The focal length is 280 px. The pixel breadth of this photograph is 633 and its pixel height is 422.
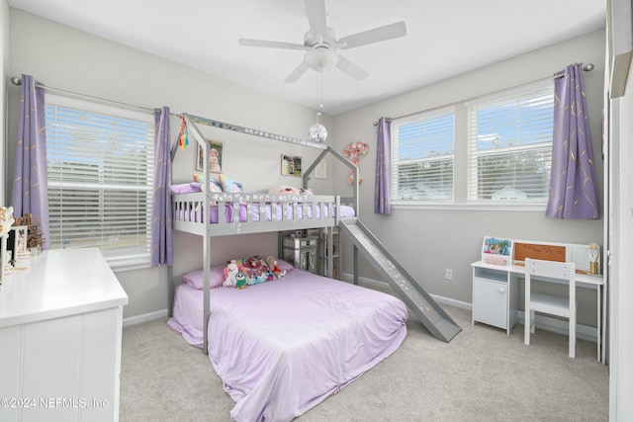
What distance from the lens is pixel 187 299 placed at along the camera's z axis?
2674 millimetres

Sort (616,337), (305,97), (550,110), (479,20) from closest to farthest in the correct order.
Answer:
(616,337), (479,20), (550,110), (305,97)

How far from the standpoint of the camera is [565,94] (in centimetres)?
253

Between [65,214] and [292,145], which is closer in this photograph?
[65,214]

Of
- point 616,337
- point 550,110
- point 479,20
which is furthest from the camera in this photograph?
point 550,110

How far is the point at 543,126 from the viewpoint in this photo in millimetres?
2756

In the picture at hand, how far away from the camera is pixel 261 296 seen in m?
2.56

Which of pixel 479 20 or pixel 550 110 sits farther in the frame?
pixel 550 110

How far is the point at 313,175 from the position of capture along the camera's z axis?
4.47m

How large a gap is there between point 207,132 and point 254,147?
25.3 inches

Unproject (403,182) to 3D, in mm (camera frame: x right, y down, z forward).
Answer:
(1200, -398, 3902)

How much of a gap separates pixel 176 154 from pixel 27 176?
1.20m

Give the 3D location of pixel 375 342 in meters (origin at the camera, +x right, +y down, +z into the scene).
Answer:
(0.46, 1.04, 2.22)

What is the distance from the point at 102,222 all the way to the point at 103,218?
38mm

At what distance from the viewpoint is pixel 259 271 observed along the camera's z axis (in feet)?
10.3

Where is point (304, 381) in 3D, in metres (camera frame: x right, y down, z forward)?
(-0.07, 1.02, 1.69)

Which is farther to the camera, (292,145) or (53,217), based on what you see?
(292,145)

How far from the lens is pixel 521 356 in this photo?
2279 mm

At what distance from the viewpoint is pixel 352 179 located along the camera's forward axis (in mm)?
4383

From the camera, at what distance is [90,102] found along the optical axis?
2539 millimetres

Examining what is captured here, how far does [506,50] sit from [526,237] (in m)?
1.87

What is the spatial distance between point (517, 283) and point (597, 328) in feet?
2.37

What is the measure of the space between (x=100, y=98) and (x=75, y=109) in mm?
219
